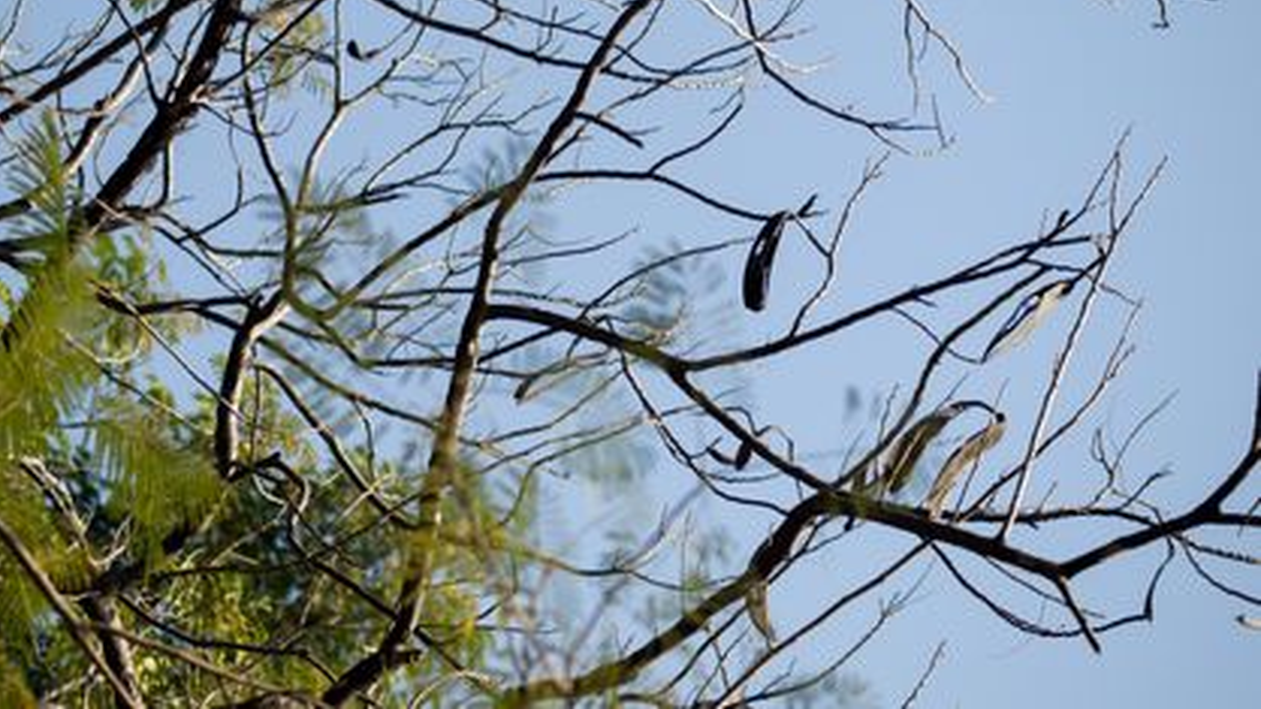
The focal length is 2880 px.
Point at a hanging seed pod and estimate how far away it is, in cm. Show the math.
Position in the image: (963, 463)
Edges: (927, 508), (1003, 417)
Apparent size = √((1003 - 927)² + (508 - 417)²) = 119 px
True size ≈ 12.1 cm
Distance from the camera = focal length · true size / apparent size = 2880 · 12.1 / 119 = 292.8 cm
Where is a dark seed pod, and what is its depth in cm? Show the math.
Position in the image: (761, 263)
Edges: (749, 309), (779, 212)
Apparent size = √((779 - 749)² + (309 - 212)²) = 102 px
True size ≈ 11.4 cm
Distance from the camera = focal length · true size / apparent size = 2880 · 11.4 / 102 = 321.9 cm
